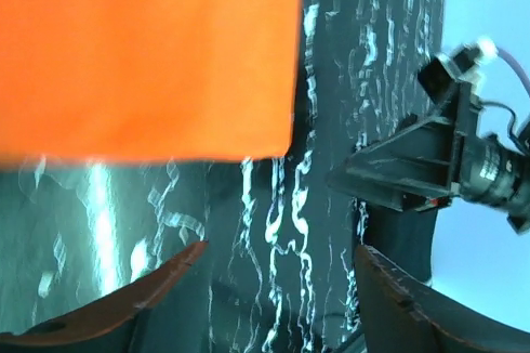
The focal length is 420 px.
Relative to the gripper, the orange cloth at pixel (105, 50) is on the left.
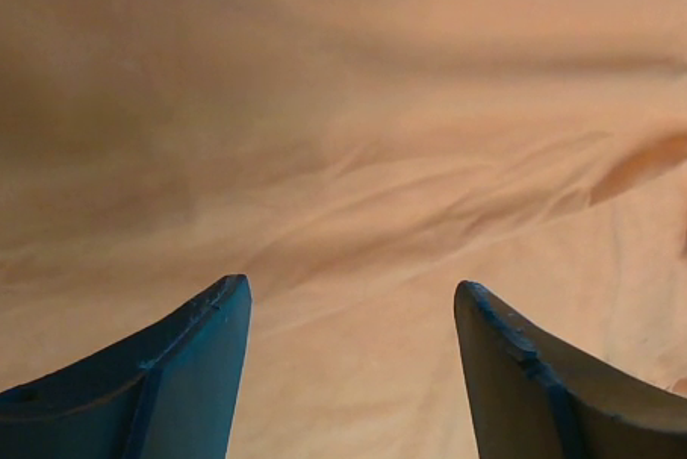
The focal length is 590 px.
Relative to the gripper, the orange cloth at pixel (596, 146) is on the right.
